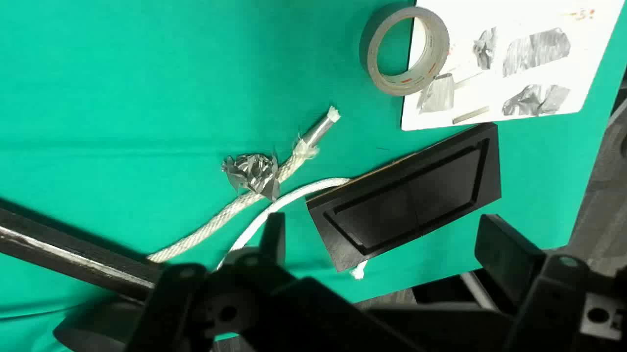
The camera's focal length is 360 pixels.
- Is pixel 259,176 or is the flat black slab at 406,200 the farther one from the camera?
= flat black slab at 406,200
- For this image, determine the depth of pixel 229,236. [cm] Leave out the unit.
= 55.0
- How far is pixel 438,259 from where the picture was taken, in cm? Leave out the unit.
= 68.7
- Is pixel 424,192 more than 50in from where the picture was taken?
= no
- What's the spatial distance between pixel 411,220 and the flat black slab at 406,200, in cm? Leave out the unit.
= 4.5
